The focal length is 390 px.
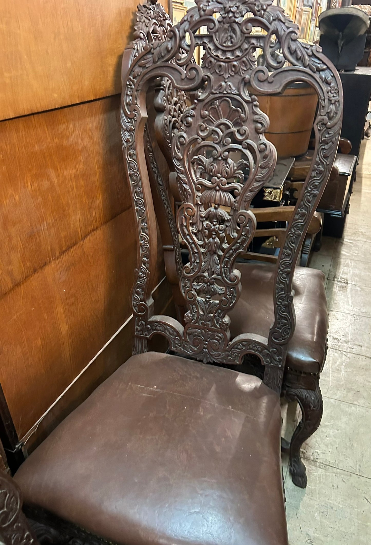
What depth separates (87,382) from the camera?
103 cm

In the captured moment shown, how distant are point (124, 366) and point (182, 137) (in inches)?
22.4

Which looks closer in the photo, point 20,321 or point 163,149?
point 20,321

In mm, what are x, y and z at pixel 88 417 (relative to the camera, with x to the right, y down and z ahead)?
(-209, 312, 831)

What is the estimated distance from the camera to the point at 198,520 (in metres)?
0.65

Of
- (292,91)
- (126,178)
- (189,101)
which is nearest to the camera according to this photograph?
(126,178)

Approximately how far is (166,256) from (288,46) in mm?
598

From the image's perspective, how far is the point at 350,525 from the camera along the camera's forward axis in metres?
1.11

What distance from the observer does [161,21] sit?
3.02ft

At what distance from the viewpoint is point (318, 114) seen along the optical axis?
745 millimetres

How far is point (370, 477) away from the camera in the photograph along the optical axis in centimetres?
123

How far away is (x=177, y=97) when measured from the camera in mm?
964

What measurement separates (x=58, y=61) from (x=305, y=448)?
134 cm

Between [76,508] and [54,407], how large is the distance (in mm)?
268

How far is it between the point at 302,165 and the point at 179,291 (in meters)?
1.20

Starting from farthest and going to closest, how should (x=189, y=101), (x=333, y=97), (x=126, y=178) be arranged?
1. (x=189, y=101)
2. (x=126, y=178)
3. (x=333, y=97)

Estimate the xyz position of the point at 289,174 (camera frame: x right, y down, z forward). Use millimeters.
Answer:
(530, -501, 1975)

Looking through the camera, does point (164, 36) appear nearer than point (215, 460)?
No

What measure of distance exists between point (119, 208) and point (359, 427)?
45.2 inches

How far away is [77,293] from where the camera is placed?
91cm

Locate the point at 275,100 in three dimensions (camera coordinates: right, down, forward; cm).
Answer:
(42, -81, 182)

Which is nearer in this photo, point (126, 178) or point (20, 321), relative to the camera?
point (20, 321)

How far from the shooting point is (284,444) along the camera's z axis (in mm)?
1286
